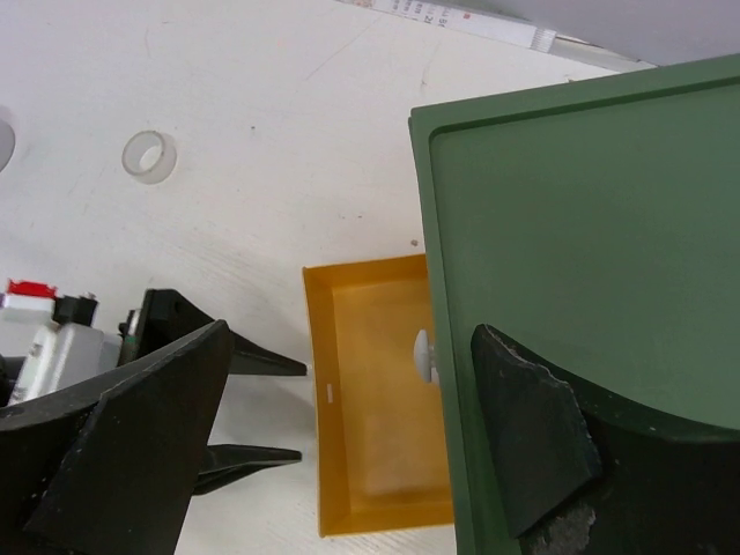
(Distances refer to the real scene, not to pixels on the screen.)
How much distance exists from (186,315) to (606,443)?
0.859 ft

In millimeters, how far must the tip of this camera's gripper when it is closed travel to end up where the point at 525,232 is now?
69

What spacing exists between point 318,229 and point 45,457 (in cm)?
35.6

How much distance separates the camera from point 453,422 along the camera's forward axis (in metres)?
0.142

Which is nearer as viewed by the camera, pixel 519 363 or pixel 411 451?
pixel 519 363

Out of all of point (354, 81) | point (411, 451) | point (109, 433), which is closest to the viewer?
point (109, 433)

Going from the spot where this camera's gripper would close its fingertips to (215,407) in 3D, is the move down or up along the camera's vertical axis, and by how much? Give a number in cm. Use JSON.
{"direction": "down", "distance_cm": 2.1}

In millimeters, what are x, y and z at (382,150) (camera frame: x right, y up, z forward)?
(11, 124, 421)

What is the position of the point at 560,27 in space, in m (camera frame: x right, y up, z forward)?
(0.183, 0.248, 0.432)

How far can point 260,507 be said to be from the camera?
36.1 cm

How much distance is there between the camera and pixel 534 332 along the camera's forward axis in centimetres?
14.7

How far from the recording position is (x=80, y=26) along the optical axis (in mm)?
539

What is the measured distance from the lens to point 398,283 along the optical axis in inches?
15.07

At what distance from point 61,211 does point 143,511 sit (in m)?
0.488

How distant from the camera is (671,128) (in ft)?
0.506

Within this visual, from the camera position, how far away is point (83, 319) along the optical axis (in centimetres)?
20.7

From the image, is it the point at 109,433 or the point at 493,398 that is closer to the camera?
the point at 109,433

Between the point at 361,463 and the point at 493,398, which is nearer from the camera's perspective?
the point at 493,398

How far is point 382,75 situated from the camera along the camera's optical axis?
1.450 feet

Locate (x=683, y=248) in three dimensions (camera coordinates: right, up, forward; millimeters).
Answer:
(101, 12, 145)

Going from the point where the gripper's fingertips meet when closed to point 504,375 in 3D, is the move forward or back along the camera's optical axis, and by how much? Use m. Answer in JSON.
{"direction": "back", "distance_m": 0.031}

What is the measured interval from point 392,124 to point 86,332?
0.319m

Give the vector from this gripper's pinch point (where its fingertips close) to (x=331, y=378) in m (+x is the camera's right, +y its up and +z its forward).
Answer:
(-0.024, -0.056, 0.200)

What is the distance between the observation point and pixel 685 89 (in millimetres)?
156

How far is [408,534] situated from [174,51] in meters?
0.538

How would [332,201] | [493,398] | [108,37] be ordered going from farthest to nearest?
1. [108,37]
2. [332,201]
3. [493,398]

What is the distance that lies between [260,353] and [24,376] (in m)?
0.145
